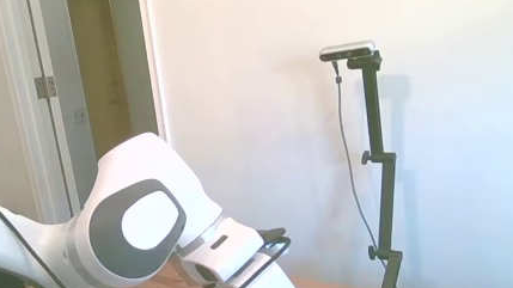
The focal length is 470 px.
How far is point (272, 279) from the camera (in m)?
0.470
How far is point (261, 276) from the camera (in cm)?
46.9
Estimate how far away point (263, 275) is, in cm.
47.0
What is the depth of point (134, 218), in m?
0.443
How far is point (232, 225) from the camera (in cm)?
52.0
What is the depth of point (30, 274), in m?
0.504
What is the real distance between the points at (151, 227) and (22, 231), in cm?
15.3
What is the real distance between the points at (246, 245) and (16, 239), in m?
0.242
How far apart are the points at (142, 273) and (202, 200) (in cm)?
11.9
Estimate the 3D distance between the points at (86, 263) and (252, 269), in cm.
16.4
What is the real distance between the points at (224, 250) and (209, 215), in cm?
5.0
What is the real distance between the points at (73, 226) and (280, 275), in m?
0.213
